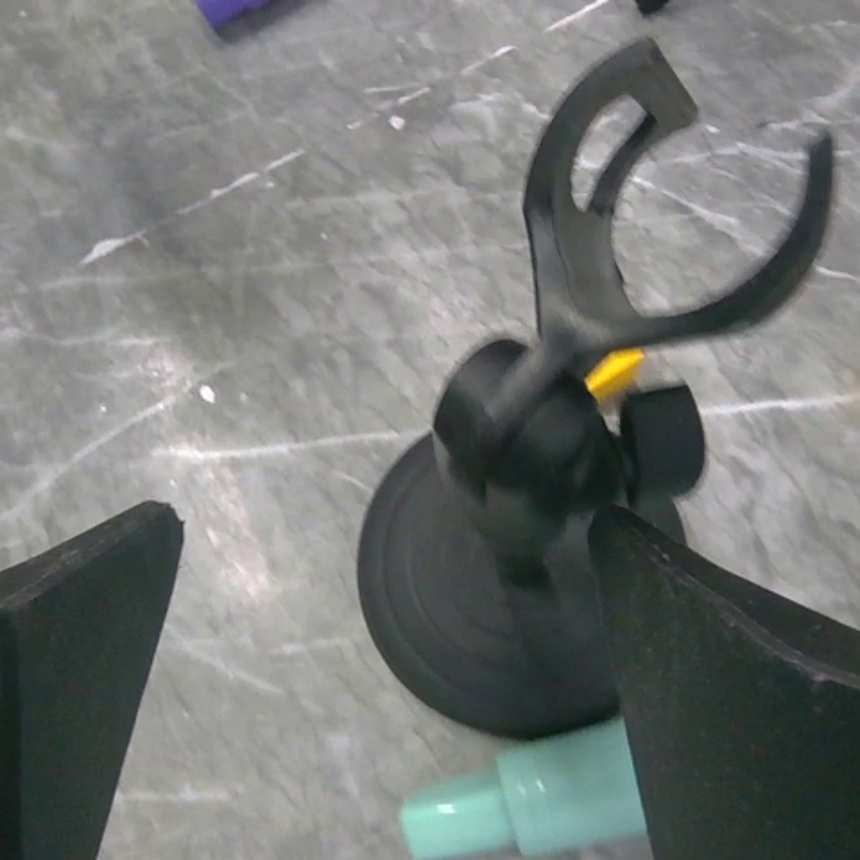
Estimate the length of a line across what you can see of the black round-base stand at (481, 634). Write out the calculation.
Physical size ≈ 9.9 cm
Endpoints: (370, 507), (566, 730)
Apparent size = √((566 - 370)² + (730 - 507)²) = 297 px
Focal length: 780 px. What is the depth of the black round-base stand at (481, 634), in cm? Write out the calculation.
Distance from the camera = focal length · physical size / apparent size = 780 · 9.9 / 297 = 26.0 cm
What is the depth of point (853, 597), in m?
0.262
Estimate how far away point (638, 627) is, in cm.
12.0
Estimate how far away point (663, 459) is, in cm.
14.3
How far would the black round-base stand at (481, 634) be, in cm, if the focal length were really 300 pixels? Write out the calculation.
Distance from the camera = focal length · physical size / apparent size = 300 · 9.9 / 297 = 10.0 cm
